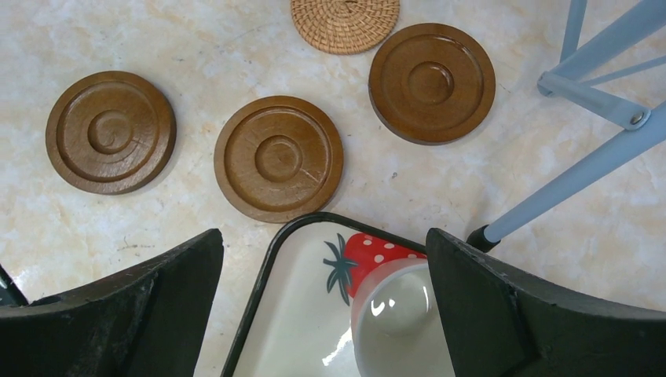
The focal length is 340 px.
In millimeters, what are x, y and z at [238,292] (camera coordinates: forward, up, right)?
(281, -85, -79)

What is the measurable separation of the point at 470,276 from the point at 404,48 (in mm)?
247

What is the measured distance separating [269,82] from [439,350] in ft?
0.859

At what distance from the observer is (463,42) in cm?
29.7

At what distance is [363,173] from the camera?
0.294 meters

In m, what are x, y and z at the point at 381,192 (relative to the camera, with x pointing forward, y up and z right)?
(0.292, -0.001, 0.041)

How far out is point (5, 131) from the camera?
0.302 metres

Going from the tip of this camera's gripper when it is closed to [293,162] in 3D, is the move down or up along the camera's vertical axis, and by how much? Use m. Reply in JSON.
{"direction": "up", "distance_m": 0.045}

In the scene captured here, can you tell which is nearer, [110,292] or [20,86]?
[110,292]

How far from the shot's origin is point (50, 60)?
0.311m

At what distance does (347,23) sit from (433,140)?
0.132 m

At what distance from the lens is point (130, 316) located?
0.255 feet

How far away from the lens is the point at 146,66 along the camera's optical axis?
0.309m

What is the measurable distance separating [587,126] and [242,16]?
32.8cm

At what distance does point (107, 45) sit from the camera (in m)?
0.312

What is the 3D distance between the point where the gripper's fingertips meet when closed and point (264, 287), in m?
0.145

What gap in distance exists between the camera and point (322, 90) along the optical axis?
0.997 ft

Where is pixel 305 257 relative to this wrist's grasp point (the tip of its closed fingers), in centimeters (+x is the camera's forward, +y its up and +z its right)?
(13.2, -3.4, -1.9)

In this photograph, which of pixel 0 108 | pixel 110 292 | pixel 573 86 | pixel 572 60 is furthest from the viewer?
pixel 0 108

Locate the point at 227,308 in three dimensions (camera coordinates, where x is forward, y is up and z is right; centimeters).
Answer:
(28.0, -9.7, -8.8)

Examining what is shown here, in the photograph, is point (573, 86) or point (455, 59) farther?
point (455, 59)

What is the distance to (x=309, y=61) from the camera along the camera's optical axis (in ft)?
1.009

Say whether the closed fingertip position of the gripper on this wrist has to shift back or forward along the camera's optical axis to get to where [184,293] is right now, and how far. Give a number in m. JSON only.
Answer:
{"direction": "back", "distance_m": 0.042}

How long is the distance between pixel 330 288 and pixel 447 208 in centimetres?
12.0

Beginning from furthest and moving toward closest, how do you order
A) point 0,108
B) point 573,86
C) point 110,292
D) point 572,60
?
point 0,108, point 572,60, point 573,86, point 110,292

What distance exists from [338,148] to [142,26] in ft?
0.721
